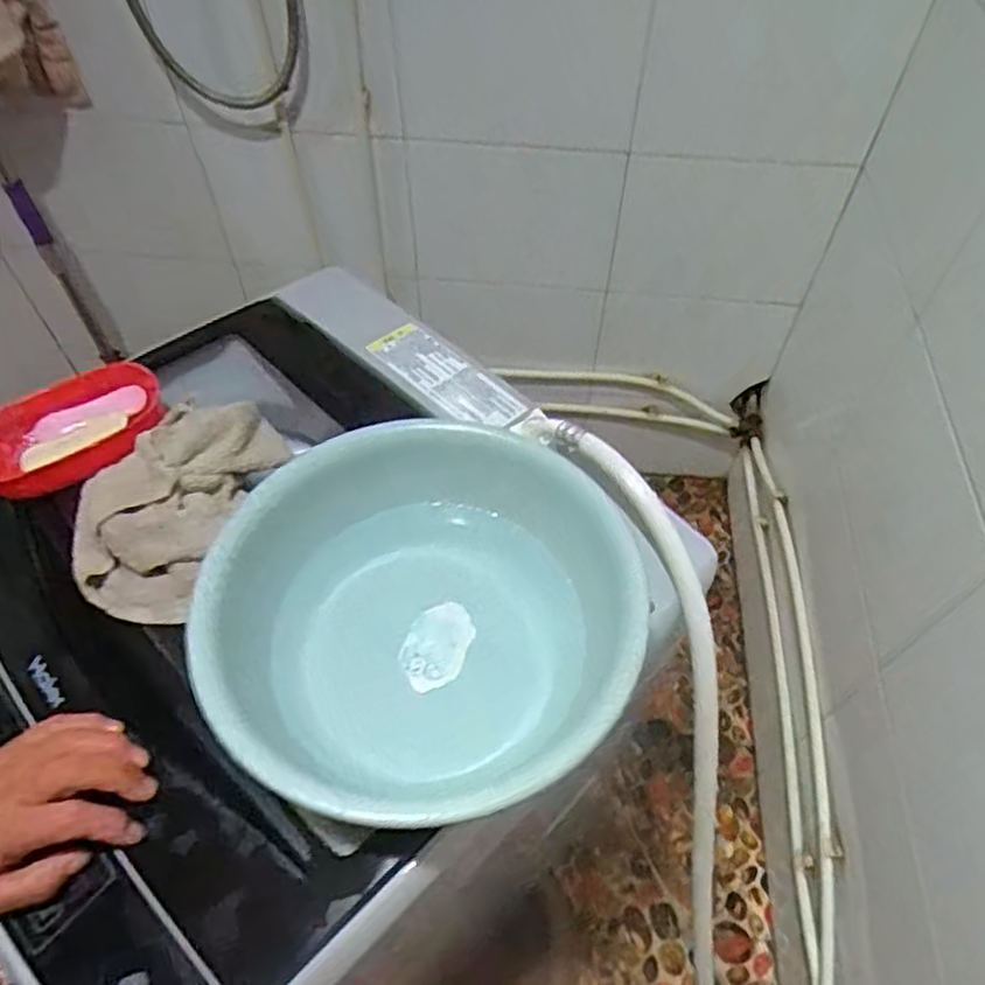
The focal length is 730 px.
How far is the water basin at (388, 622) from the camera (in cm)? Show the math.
Endpoints: (187, 622), (649, 622)
Physical size ~ 28.5 cm
Apparent size = 649 - 187 = 462 px
Distance = focal length * physical size / apparent size = 730 * 28.5 / 462 = 45.0 cm
